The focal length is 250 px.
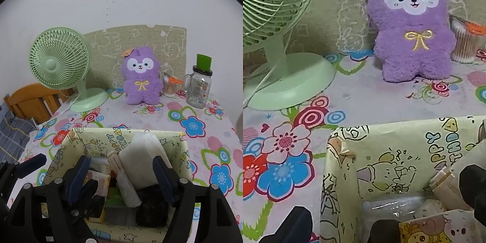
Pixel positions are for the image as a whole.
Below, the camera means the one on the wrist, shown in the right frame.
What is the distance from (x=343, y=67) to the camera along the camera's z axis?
1.544 ft

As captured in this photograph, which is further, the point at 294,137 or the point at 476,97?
the point at 476,97

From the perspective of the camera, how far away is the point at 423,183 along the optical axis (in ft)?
0.702

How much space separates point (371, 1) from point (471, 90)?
0.225 m

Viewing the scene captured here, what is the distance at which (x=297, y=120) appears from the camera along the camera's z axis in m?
0.362

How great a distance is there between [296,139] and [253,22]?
0.533ft

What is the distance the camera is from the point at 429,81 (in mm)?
412

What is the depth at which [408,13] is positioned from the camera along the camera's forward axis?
0.372 m

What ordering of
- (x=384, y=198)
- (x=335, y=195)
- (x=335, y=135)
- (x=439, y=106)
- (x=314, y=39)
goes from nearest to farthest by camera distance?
1. (x=335, y=195)
2. (x=335, y=135)
3. (x=384, y=198)
4. (x=439, y=106)
5. (x=314, y=39)

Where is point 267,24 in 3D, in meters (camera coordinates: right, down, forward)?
(-0.124, -0.122, 0.286)

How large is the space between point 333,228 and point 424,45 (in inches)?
12.89

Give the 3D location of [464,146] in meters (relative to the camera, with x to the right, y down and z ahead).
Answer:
(0.081, 0.020, 0.194)

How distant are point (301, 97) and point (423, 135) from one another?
0.260 meters

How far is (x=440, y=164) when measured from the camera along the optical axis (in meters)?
0.201

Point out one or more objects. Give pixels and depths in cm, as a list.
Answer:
- yellow cartoon-print box (341, 225): 13.8 cm
- purple plush rabbit (412, 21): 37.3 cm

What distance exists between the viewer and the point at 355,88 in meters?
0.413

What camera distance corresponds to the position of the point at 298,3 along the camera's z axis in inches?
11.45

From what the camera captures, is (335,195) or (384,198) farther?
(384,198)
